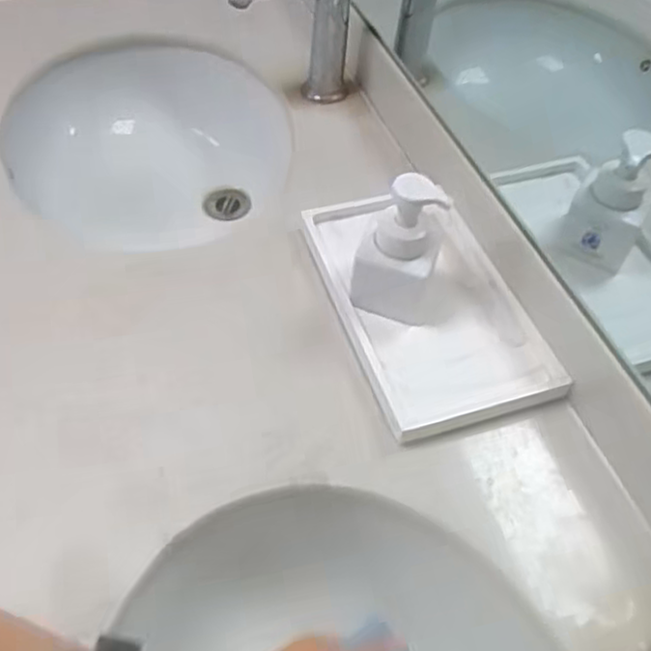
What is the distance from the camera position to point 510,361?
0.665m

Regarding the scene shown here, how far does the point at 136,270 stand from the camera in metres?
0.725

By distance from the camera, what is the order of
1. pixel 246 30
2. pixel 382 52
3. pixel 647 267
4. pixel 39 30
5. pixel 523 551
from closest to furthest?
pixel 523 551 → pixel 647 267 → pixel 382 52 → pixel 39 30 → pixel 246 30

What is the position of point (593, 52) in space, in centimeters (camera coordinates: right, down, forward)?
(40.1, -40.8, 106.0)

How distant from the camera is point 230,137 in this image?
3.445 ft

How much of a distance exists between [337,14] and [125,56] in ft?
1.124

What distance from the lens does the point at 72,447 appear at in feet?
2.032

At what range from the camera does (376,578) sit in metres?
0.587

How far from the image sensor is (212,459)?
2.003ft

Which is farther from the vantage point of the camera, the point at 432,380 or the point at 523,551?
the point at 432,380

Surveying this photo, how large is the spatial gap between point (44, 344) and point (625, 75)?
0.887 m

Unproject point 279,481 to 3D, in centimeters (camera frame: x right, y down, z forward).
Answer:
(-3.7, 11.9, 59.7)

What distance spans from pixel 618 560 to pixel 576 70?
755 mm

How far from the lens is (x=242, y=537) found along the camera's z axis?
0.581 metres

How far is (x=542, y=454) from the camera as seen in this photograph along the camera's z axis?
62.1 cm

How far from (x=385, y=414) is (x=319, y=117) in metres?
0.437

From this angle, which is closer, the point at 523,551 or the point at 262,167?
the point at 523,551

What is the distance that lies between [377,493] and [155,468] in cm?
17.6

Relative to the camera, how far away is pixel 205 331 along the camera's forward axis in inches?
26.88

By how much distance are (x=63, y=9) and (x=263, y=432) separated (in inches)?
29.77

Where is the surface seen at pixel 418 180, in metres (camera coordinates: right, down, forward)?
(0.077, -0.121, 0.597)

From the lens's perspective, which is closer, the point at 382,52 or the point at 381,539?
the point at 381,539

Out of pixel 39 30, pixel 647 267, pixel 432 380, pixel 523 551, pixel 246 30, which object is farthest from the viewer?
pixel 246 30
